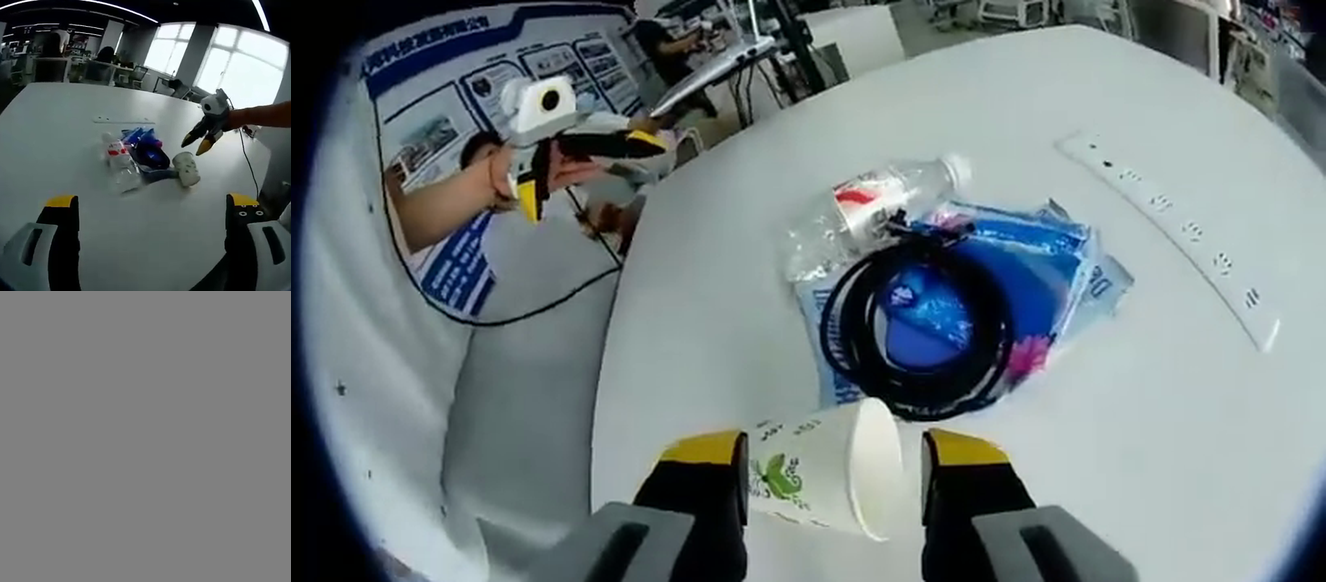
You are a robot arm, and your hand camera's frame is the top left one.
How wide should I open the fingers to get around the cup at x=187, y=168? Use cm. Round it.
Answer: 6
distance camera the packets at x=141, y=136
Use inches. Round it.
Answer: 17
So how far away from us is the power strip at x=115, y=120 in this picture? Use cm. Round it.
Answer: 54
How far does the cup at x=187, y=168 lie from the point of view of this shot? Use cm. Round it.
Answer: 34
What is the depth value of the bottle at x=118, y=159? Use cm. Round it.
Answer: 29
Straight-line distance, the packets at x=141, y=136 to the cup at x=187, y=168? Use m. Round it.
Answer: 0.17
